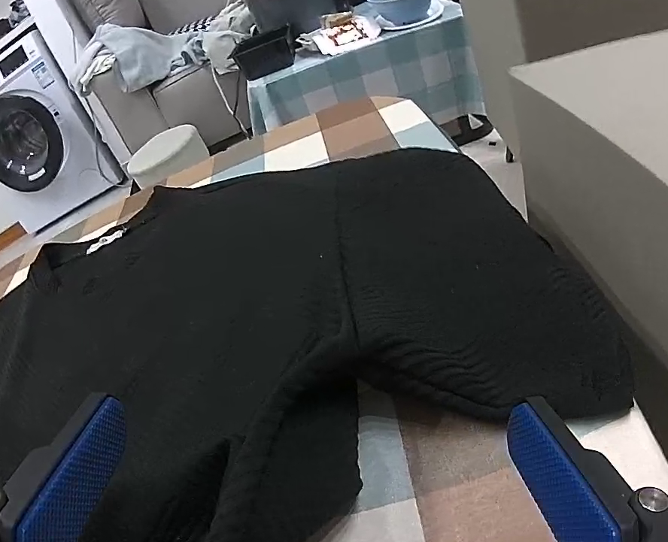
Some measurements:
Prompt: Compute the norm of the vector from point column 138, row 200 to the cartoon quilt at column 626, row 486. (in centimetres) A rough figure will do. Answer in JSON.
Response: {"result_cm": null}

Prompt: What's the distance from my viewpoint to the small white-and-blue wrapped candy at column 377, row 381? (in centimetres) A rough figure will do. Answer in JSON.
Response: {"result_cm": null}

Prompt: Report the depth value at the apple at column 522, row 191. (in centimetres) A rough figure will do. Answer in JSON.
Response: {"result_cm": null}

